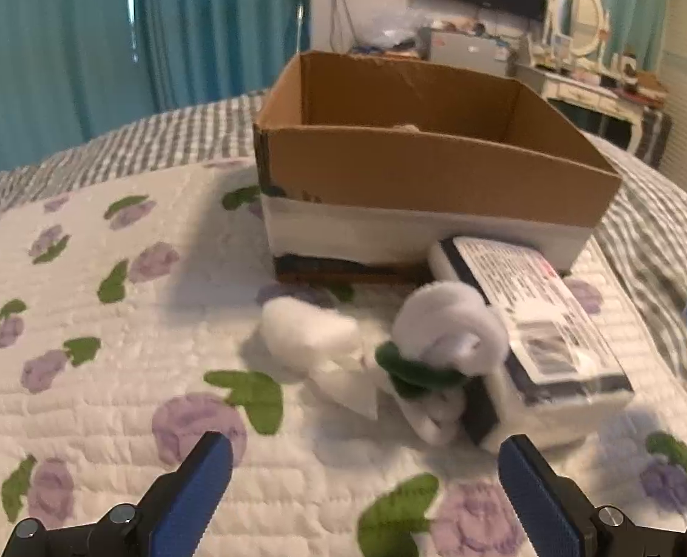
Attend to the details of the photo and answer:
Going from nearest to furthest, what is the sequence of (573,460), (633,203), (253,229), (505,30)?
1. (573,460)
2. (253,229)
3. (633,203)
4. (505,30)

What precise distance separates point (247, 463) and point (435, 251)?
147 mm

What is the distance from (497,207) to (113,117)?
6.054ft

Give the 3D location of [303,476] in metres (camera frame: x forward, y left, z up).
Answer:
(0.143, 0.018, -0.084)

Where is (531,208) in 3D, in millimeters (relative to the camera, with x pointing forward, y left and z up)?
(198, -109, 44)

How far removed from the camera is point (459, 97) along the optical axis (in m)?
0.321

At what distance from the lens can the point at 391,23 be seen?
1.526 meters

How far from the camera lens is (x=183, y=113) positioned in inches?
19.77

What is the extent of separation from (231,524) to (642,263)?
0.387m

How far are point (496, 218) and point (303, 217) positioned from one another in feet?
0.359

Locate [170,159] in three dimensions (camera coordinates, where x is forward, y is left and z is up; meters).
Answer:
(0.399, 0.205, 0.148)

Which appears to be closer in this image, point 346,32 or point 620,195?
point 620,195

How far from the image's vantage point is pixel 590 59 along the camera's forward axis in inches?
64.02

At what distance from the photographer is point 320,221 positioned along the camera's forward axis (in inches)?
8.07

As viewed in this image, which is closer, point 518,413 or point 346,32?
point 518,413

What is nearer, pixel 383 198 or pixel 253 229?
pixel 383 198

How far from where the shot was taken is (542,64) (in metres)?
1.575

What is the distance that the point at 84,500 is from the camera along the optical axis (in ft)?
0.427

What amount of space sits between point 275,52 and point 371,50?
583 millimetres

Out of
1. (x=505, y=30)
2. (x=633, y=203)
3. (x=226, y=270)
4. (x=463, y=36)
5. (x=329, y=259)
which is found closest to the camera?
(x=329, y=259)

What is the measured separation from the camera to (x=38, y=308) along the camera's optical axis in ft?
0.798

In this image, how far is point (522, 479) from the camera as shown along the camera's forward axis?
0.082 m

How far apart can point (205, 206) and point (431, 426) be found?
0.262m
